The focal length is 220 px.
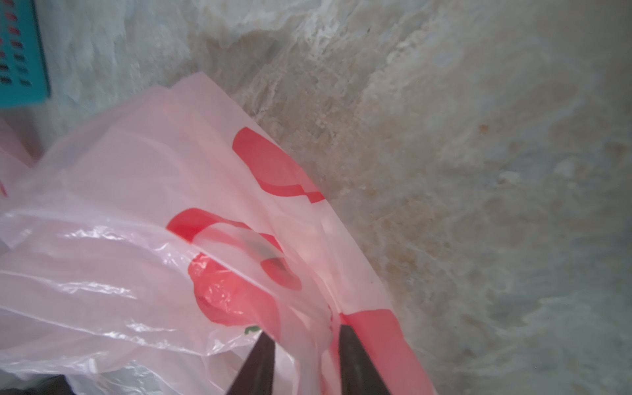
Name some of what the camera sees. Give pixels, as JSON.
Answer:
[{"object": "pink bag", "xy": [137, 205]}]

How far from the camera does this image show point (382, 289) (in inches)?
5.05

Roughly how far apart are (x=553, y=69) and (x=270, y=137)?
0.417 ft

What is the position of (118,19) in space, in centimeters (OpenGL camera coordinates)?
(-15.2, 14.3, -17.9)

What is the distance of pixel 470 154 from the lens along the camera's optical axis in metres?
0.096

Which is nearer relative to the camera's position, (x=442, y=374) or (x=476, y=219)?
(x=476, y=219)

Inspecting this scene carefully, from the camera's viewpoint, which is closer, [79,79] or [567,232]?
[567,232]

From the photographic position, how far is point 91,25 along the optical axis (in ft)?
0.644

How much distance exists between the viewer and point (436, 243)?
111 millimetres

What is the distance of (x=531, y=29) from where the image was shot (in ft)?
0.264

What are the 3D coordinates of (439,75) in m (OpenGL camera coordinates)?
(0.057, 0.053, -0.095)

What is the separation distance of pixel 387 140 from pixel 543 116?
0.184 ft

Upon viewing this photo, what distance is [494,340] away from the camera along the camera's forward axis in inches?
4.28

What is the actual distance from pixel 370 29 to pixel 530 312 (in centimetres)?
14.1

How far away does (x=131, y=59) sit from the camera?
0.183m

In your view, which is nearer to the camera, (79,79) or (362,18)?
(362,18)

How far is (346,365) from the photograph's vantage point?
0.078 m

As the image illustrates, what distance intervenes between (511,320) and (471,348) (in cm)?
2.4
